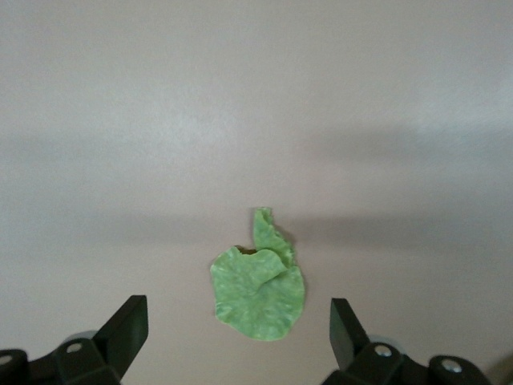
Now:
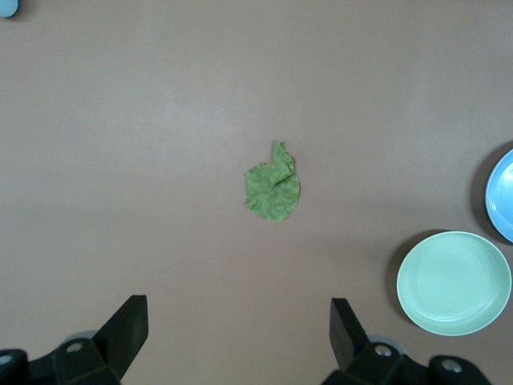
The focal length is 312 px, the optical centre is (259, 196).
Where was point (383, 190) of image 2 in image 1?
[456, 283]
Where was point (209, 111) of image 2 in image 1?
[135, 163]
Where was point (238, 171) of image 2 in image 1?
[197, 261]
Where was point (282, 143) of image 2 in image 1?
[267, 214]
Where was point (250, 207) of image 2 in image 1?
[223, 318]
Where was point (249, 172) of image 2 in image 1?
[216, 263]
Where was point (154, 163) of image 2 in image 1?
[58, 254]
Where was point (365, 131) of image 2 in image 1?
[420, 182]
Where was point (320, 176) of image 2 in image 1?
[339, 264]
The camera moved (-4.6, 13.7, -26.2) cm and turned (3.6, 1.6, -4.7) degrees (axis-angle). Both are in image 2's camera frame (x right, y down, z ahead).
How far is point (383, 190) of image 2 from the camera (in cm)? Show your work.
Match in image 1: (456, 283)
Lens distortion: small
Corrected for the turn = (456, 283) rotated by (-3.6, -1.6, 4.7) degrees = (439, 319)
Shift in y = 319 - 190 = 129 px
Pixels from centre = 319 - 196 = 123 px
Depth = (focal length · move down - pixels from centre · move ahead) / shift = (312 · 13.7 - 123 · (-26.2)) / 129 = (4274.4 - (-3222.6)) / 129 = 7497 / 129 = 58.1 cm
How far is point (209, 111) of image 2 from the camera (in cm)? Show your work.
Match in image 1: (135, 163)
Lens distortion: small
Corrected for the turn = (135, 163) rotated by (-3.6, -1.6, 4.7) degrees = (128, 172)
Shift in x = 128 - 209 = -81 px
Pixels from centre = 128 - 259 = -131 px
Depth = (focal length · move right - pixels from centre · move ahead) / shift = (312 · (-4.6) - (-131) · (-26.2)) / (-81) = (-1435.2 - 3432.2) / (-81) = -4867.4 / (-81) = 60.1 cm
